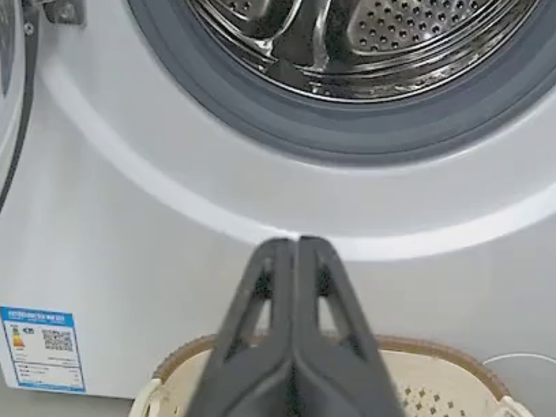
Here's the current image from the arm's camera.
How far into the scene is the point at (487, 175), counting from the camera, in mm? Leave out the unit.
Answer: 507
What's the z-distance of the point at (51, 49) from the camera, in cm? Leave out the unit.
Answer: 48.0
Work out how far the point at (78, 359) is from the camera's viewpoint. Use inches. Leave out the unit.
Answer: 25.0
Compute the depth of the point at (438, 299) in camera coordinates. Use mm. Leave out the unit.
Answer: 557
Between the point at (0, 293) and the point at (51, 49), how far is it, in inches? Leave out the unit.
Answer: 9.3
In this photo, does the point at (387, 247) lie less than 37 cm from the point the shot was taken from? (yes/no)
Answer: no
